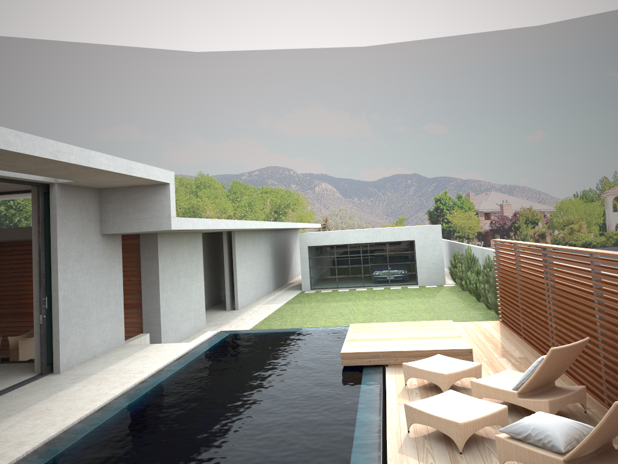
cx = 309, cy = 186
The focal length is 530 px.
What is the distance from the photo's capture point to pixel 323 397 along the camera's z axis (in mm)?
6934

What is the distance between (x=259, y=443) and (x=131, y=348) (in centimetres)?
621

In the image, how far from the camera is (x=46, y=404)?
7.36m

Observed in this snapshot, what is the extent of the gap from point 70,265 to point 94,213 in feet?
4.22

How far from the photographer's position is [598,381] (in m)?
6.26

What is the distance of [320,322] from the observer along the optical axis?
53.4 ft

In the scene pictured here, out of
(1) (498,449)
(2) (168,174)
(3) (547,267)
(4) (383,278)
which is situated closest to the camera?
(1) (498,449)

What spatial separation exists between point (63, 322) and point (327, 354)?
463 cm

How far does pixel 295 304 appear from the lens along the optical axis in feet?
68.3

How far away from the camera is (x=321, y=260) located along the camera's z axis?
85.1 feet

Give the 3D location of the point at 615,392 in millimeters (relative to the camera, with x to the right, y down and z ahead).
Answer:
(3254, 2178, 5666)

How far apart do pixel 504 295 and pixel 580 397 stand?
16.8 ft

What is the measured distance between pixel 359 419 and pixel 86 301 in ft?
20.4

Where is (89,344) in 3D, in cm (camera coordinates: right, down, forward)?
(-412, 296, 1002)

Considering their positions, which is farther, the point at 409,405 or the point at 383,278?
the point at 383,278

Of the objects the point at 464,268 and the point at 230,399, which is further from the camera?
the point at 464,268

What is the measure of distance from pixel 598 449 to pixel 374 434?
2.15 m

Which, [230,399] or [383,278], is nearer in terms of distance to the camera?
[230,399]

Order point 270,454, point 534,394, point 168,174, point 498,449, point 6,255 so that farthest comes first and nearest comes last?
point 6,255
point 168,174
point 534,394
point 270,454
point 498,449

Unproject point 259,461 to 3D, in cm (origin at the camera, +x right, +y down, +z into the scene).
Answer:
(-47, 263, 511)

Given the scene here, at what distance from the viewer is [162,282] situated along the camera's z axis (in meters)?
13.5

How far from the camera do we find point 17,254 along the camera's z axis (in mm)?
15286

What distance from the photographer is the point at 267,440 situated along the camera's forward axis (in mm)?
5627
